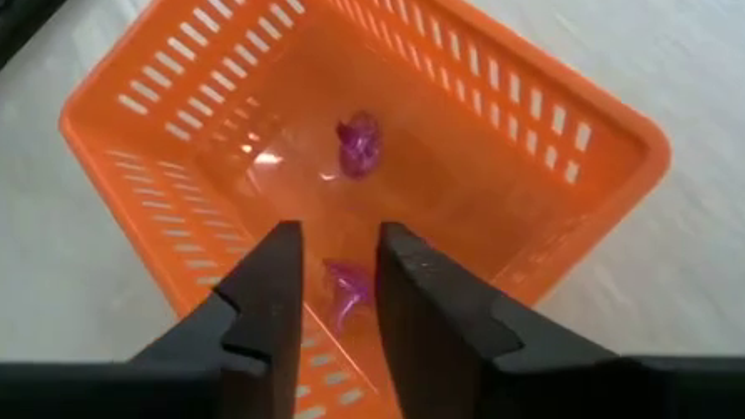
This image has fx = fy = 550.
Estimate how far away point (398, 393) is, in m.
0.091
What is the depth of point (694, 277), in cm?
15.0
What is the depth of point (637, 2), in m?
0.177
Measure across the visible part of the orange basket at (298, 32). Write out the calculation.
Real size ≈ 11.2 cm
Edge pixels: (176, 308), (478, 12)
Apparent size = √((478 - 176)² + (308 - 12)²) = 423 px
